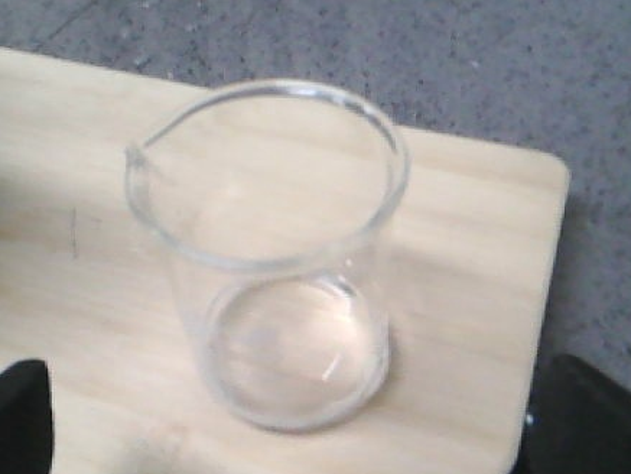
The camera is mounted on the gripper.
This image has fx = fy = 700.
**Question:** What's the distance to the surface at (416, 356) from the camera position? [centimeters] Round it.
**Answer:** Approximately 16 centimeters.

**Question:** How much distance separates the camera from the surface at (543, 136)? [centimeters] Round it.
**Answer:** It's 24 centimeters away.

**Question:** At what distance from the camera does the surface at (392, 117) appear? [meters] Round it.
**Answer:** 0.25 meters or so.

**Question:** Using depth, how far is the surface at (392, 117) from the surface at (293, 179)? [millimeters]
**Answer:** That's roughly 61 millimeters.

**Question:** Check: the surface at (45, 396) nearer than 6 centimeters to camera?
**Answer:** No.

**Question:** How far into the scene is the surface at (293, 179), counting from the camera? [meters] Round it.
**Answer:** About 0.21 meters from the camera.

